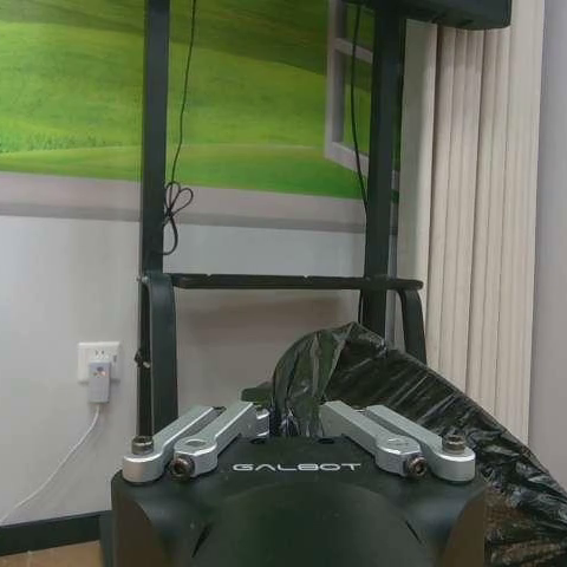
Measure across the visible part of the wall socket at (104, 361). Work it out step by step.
True span ≈ 8.6 cm
Edges: (78, 363), (121, 360)
Span in pixels = √((121 − 78)² + (363 − 360)²) = 43 px
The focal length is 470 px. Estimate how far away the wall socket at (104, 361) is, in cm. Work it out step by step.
Distance = focal length × true span ÷ span in pixels = 470 × 8.6 ÷ 43 = 94.0 cm
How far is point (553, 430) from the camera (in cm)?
120.1
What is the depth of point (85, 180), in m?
0.96
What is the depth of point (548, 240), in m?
1.21
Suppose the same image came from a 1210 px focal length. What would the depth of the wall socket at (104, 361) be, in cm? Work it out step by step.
Distance = focal length × true span ÷ span in pixels = 1210 × 8.6 ÷ 43 = 242.0 cm
